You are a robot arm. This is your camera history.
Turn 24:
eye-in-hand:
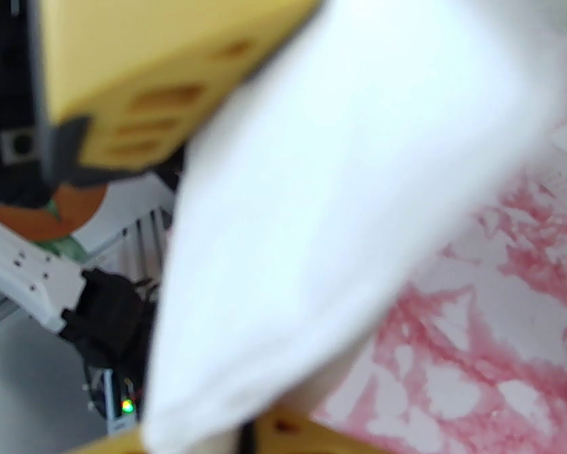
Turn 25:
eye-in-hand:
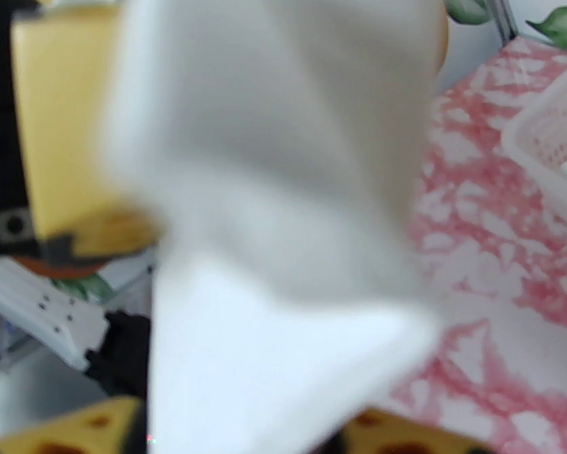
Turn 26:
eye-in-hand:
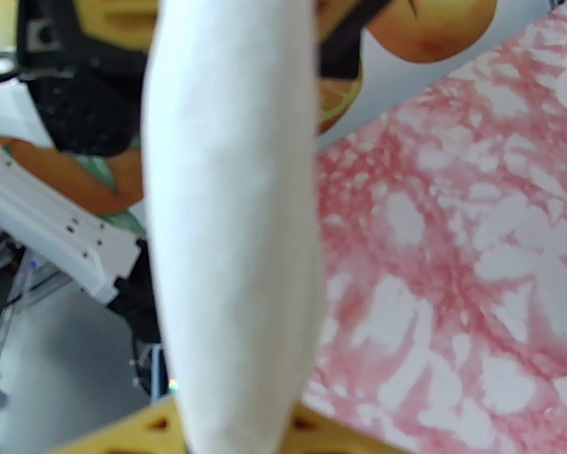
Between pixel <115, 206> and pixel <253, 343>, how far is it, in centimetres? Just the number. 72.8
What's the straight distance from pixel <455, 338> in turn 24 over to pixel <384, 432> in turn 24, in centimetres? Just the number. 10.2
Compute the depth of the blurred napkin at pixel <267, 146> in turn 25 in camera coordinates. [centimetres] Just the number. 5.0
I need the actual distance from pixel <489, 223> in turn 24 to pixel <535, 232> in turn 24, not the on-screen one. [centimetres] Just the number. 5.3
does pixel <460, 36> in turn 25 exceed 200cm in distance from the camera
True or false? False
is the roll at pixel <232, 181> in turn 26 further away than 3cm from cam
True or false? True
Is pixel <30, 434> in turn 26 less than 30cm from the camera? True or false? False
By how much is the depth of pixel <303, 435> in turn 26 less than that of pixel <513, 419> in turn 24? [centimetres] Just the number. 21.8
